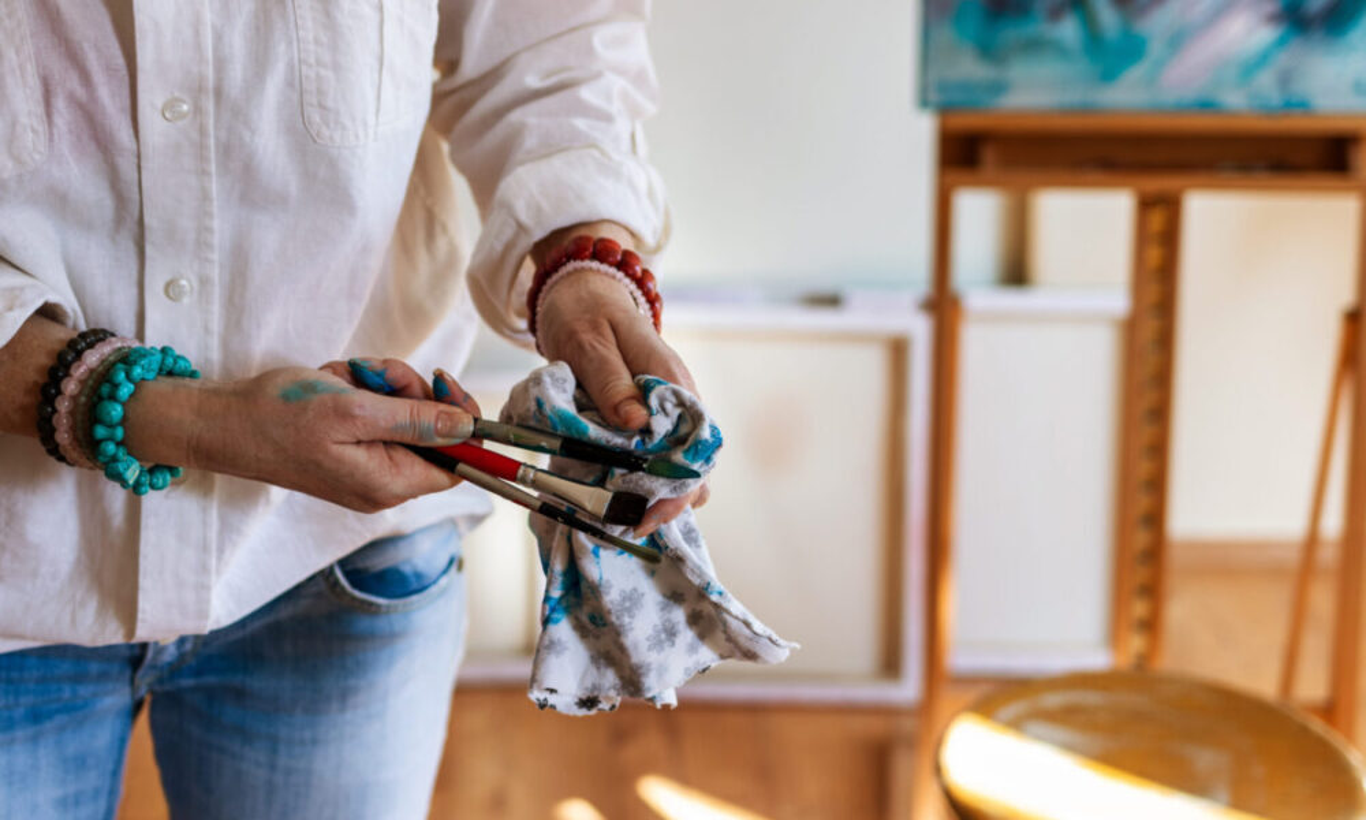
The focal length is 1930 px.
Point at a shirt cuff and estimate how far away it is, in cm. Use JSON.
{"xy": [555, 211], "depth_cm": 115.3}
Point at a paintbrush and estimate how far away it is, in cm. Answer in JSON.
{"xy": [530, 502], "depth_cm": 102.8}
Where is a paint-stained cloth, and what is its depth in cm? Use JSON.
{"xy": [616, 586], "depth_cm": 107.5}
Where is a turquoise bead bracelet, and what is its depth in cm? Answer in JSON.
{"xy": [115, 414], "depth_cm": 100.9}
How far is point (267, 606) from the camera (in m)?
1.20
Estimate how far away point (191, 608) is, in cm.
112.6
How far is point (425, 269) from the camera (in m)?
1.23
